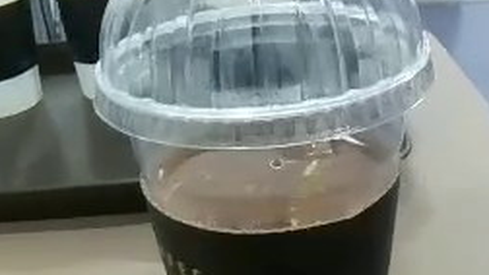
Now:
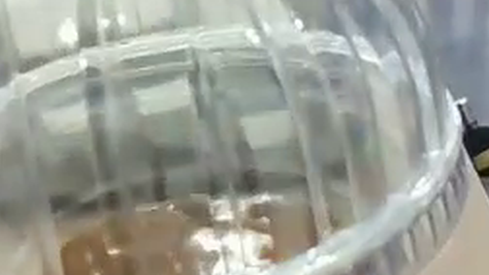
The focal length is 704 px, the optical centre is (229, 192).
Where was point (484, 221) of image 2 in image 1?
out of view
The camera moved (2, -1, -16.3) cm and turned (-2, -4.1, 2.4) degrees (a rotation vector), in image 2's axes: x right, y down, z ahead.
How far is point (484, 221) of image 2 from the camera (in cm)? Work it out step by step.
Match in image 1: out of view, so can't triangulate
Depth by eye ≈ 48.2 cm
